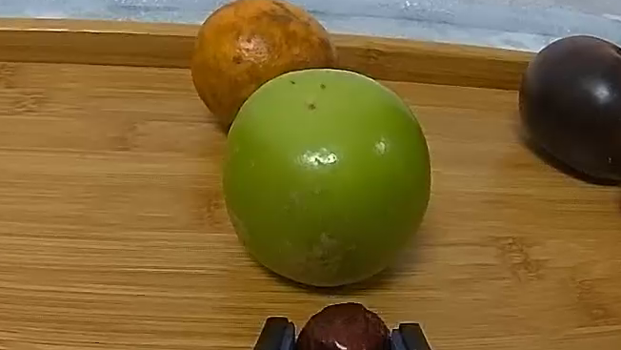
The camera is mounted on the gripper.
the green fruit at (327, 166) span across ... 0.054 metres.
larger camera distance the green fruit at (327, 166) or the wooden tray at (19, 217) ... The wooden tray.
